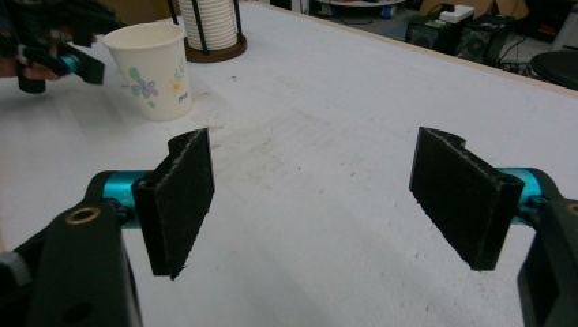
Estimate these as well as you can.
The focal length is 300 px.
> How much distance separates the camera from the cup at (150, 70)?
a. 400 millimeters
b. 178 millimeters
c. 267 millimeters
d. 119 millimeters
c
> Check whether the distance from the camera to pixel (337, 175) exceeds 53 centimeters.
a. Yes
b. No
b
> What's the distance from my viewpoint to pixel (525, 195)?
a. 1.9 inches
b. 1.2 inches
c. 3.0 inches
c
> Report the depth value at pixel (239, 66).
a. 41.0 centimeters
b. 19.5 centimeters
a
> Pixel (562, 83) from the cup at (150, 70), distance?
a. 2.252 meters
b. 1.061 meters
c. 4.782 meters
b
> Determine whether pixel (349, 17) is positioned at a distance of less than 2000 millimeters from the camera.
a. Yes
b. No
b
